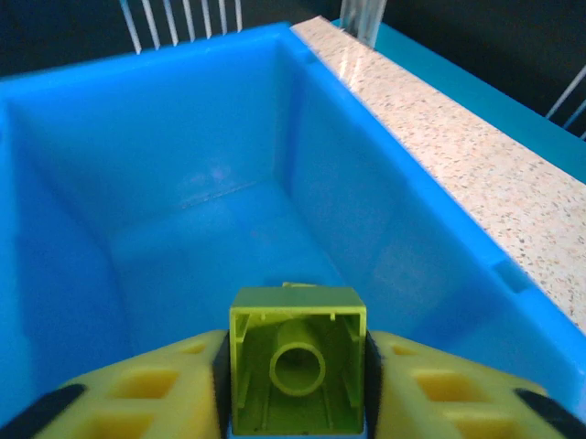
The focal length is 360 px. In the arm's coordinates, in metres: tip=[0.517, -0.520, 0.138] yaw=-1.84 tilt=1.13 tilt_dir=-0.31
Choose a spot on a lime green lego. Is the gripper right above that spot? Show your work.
Lime green lego: pixel (298, 315)
Where the gripper would land: (297, 349)
Gap right in the picture ~ 0.000 m
Gap up in the picture ~ 0.007 m
Picture right, in the arm's axes = (cos(yaw), sin(yaw)) = (cos(-1.84), sin(-1.84)) = (-0.266, -0.964)
Picture up, in the arm's axes = (-sin(yaw), cos(yaw)) = (0.964, -0.266)
Move = gap right * picture right + gap up * picture up = 0.000 * (-0.266, -0.964) + 0.007 * (0.964, -0.266) = (0.007, -0.002) m
Target = tip + move = (0.517, -0.520) + (0.007, -0.002) = (0.524, -0.522) m
Distance to move = sqrt(0.007**2 + (-0.002)**2) = 0.007 m
Lined up (within 0.02 m)? 0.007 < 0.02, so yes
